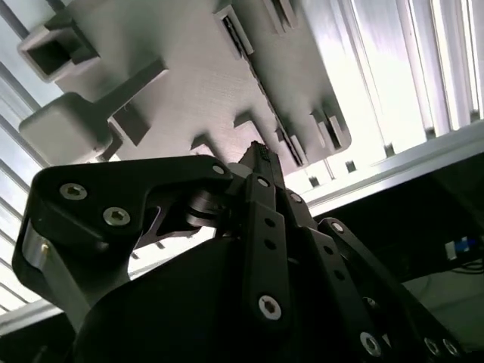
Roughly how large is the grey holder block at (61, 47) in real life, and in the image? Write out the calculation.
Real span: about 4.7 cm
Edges: (33, 69), (82, 32)
Span in pixels = sqrt((82 - 33)^2 + (69 - 32)^2) = 61 px
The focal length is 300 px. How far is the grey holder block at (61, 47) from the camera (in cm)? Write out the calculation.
Distance from the camera = focal length * real span / span in pixels = 300 * 4.7 / 61 = 23.1 cm
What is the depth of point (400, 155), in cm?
29.5
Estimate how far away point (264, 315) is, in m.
0.064
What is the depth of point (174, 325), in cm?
6.0
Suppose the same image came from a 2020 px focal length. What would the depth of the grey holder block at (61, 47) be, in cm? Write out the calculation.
Distance from the camera = focal length * real span / span in pixels = 2020 * 4.7 / 61 = 155.6 cm
